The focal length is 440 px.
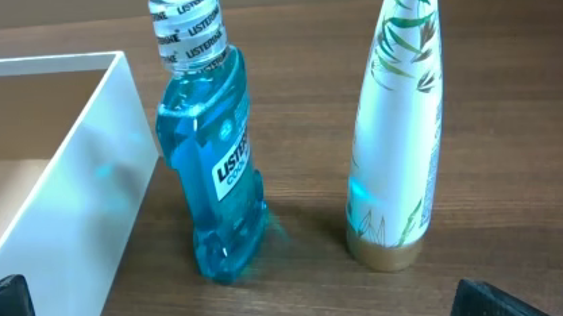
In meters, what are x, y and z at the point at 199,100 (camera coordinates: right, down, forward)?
(-0.039, -0.027, 0.203)

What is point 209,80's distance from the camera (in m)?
0.207

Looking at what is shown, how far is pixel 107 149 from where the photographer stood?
0.888ft

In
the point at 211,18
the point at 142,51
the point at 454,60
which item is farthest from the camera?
the point at 142,51

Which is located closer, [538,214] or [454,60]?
[538,214]

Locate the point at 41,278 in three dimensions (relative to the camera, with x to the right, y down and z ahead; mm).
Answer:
(-117, 59, 208)

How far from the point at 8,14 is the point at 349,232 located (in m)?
0.606

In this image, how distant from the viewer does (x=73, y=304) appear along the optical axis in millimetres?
238

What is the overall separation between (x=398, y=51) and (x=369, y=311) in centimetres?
15.3

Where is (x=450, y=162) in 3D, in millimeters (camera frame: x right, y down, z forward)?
(128, 3, 343)

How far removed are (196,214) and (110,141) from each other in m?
0.081

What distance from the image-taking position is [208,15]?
193mm

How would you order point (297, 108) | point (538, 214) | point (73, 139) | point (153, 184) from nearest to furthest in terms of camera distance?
point (73, 139) < point (538, 214) < point (153, 184) < point (297, 108)

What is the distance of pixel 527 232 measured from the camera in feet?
0.956

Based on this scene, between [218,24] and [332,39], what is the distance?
0.323 m

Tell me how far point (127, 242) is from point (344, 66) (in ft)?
0.907

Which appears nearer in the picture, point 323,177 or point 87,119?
point 87,119

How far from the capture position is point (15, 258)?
189 millimetres

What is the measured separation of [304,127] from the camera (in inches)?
15.31

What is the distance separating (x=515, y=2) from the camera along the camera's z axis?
53.6 cm

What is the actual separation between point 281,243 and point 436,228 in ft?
0.339

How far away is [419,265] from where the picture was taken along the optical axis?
0.920ft

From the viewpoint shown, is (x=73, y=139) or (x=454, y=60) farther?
(x=454, y=60)
